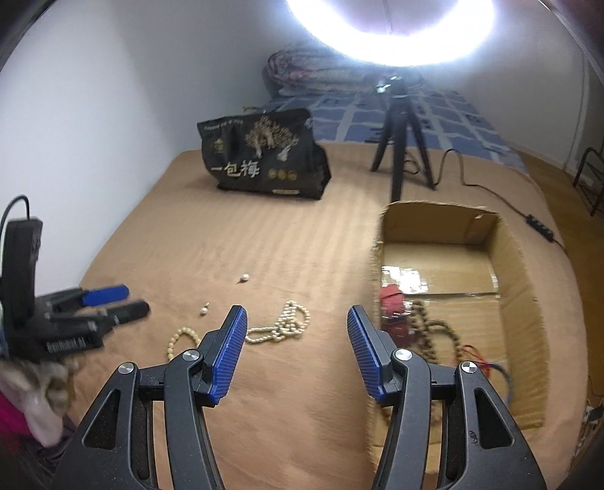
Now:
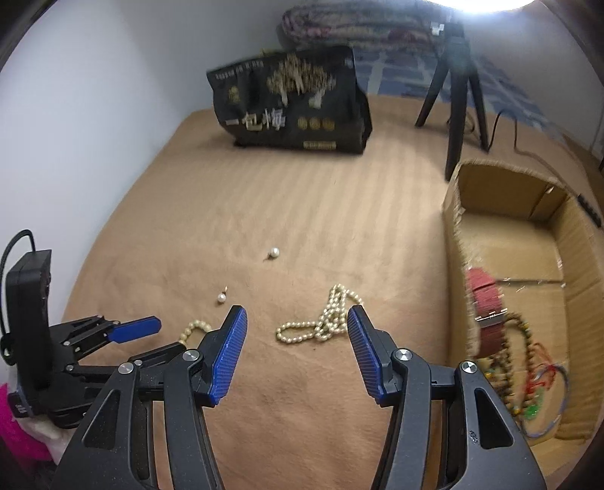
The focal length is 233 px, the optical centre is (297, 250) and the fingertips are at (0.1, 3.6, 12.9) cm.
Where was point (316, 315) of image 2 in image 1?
[273, 322]
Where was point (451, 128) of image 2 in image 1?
[392, 174]
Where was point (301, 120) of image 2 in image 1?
[271, 171]
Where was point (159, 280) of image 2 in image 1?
[151, 296]
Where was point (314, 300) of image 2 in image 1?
[273, 312]
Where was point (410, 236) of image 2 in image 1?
[350, 263]
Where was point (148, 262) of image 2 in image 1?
[141, 283]
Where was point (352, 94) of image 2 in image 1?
[310, 151]
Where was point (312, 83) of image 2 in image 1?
[280, 140]
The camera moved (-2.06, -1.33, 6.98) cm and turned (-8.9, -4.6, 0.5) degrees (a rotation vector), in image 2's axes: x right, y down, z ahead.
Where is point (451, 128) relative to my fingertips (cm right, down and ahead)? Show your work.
In image 1: (392, 174)
Lens distortion: too large to triangulate
Depth by eye ≈ 19.9 cm
Right of the camera ≈ 18.0 cm
Down from the camera ≈ -14.2 cm
From the fingertips = (right, down, depth) - fingertips = (18.0, -14.2, 19.9) - (0.1, 3.6, 12.9) = (17.9, -17.8, 7.0) cm
Between the fingers? no
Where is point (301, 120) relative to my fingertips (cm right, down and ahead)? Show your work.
In image 1: (271, 171)
Lens distortion: too large to triangulate
Depth by eye ≈ 27.4 cm
Right of the camera ≈ 0.6 cm
Down from the camera ≈ -17.3 cm
From the fingertips = (right, down, depth) - fingertips = (0.6, -17.3, 27.4) - (0.1, 3.6, 12.9) = (0.5, -20.9, 14.5) cm
Between the fingers? no
